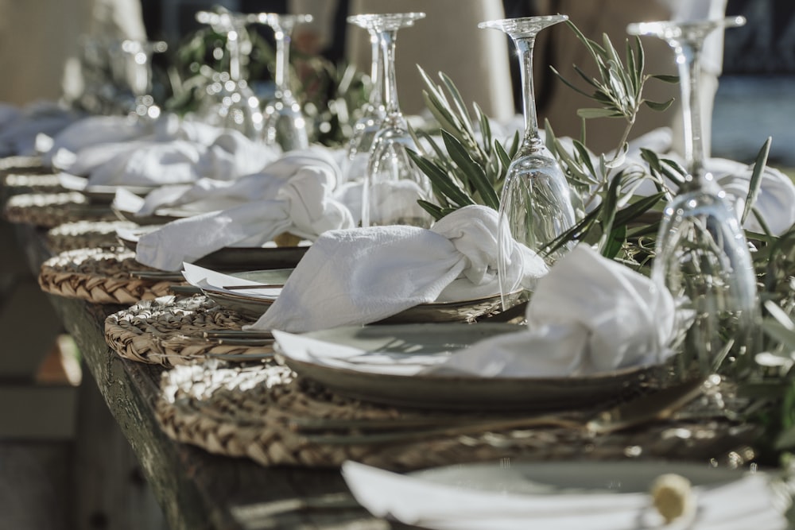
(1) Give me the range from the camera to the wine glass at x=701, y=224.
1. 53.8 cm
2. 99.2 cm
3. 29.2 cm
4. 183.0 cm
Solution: 2
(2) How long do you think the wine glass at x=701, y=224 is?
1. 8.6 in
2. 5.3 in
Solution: 1
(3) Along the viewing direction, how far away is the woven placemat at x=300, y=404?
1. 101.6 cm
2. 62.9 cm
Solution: 1
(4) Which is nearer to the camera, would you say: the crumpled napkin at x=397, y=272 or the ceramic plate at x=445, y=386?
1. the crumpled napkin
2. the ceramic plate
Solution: 2
